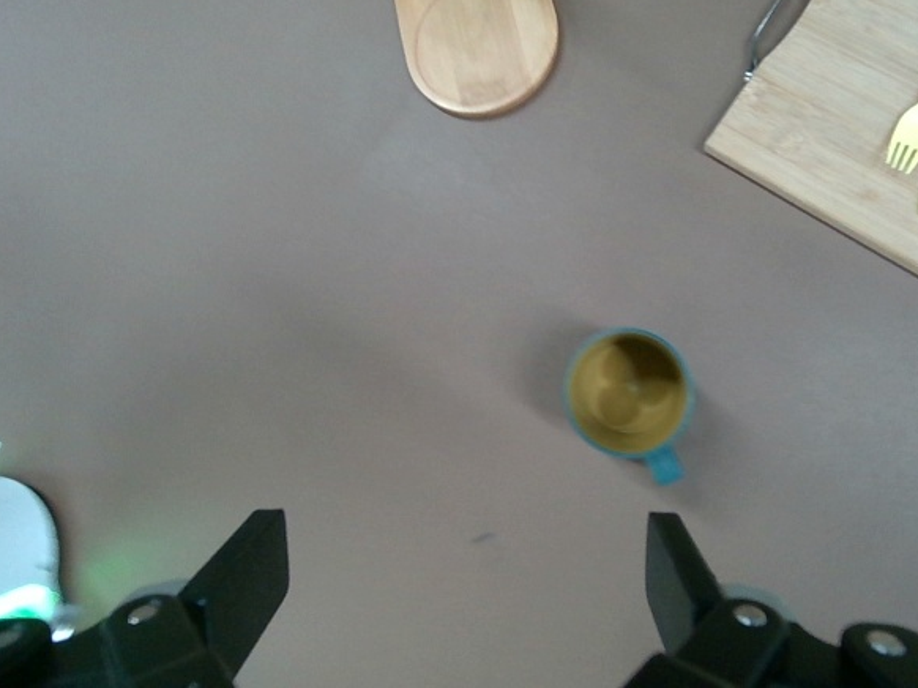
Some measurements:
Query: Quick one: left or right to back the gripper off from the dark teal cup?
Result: left
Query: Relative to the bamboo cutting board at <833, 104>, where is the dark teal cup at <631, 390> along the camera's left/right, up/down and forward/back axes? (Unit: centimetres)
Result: left by 14.8, down by 21.5 and forward by 1.9
